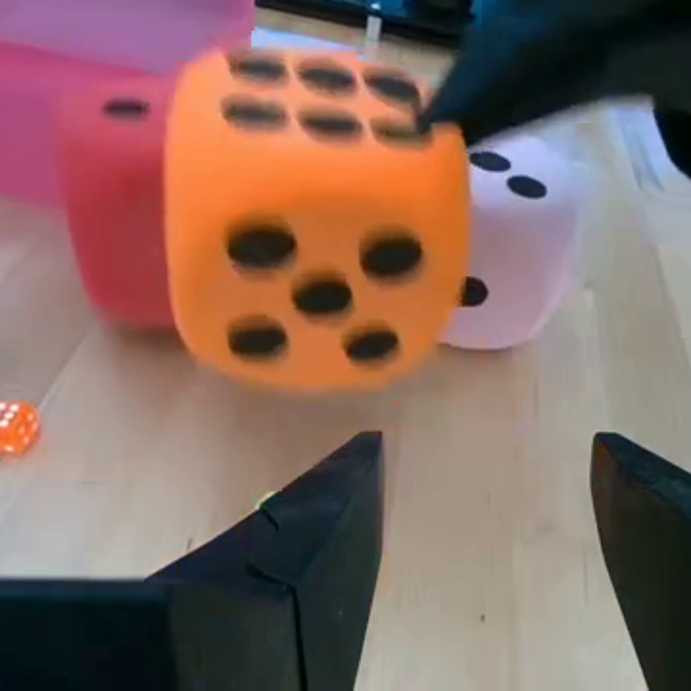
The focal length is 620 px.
Should the robot move its gripper left or right to get away from the red die at (98,141)? Answer in JSON.
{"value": "right"}
Would the orange die at (8,428) require a move to the left to line up with the stationary gripper? Answer in JSON.
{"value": false}
To get to the orange die at (8,428), does the red die at (98,141) need to travel up or down in the frame? Answer in JSON.
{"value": "down"}
Would advancing the gripper 6 cm along its pointing direction leave the fingertips short of the point level with the red die at (98,141)? Answer in JSON.
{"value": true}
